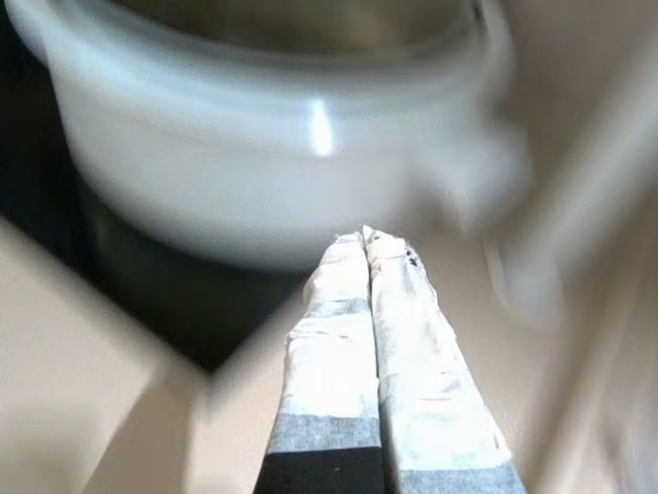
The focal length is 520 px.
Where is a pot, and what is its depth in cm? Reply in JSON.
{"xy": [226, 167], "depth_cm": 29.7}
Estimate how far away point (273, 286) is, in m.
0.329
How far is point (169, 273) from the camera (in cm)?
31.6
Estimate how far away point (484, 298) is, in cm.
34.9
